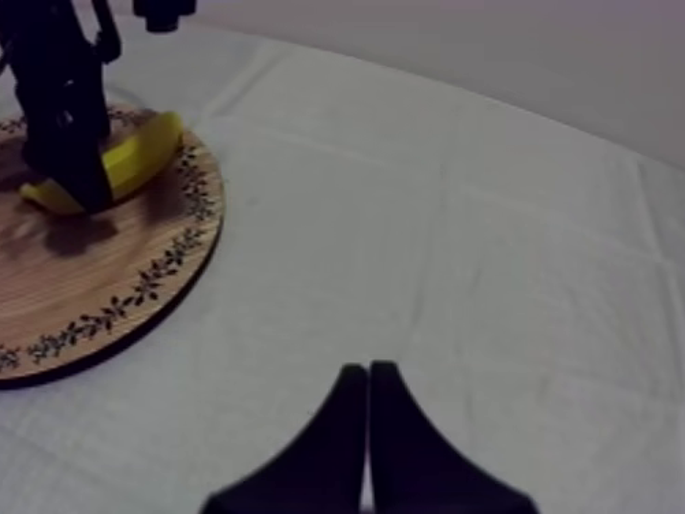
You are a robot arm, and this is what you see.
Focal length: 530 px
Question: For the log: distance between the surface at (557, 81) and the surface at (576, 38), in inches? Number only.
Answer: 2

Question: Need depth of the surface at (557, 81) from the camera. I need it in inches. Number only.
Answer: 22

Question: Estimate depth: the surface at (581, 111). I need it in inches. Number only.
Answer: 23

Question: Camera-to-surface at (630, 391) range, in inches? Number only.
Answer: 13

